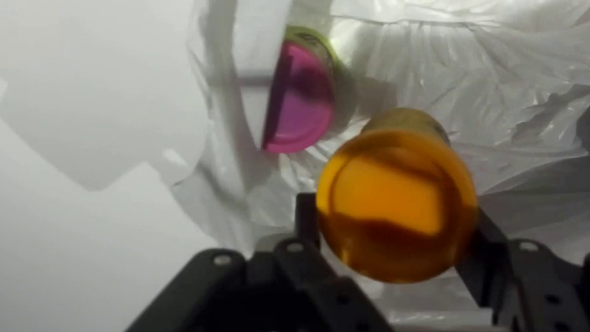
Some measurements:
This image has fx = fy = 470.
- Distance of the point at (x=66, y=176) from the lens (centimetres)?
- 33.9cm
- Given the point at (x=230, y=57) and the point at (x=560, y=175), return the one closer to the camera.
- The point at (x=230, y=57)
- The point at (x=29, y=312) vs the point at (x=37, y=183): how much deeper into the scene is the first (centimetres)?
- 8.2cm
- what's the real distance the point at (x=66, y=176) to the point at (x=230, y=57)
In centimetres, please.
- 21.8cm
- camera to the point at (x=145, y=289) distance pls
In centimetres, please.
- 38.0cm
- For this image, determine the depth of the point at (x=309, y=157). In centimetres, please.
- 24.9cm
